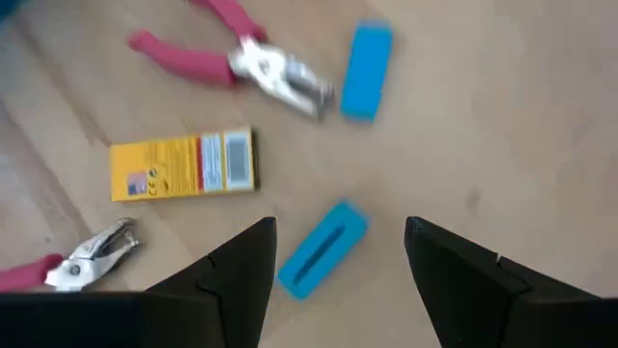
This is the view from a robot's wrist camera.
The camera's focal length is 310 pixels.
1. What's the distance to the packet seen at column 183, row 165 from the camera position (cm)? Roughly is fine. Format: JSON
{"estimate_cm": 19}
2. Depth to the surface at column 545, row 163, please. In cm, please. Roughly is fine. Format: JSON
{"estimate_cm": 17}
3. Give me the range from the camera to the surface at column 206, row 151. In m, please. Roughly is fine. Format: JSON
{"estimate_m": 0.19}
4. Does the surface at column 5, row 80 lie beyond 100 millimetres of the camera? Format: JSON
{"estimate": true}
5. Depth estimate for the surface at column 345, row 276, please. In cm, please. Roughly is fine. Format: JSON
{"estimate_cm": 18}
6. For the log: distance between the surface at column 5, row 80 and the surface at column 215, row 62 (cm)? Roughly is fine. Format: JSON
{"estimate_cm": 18}
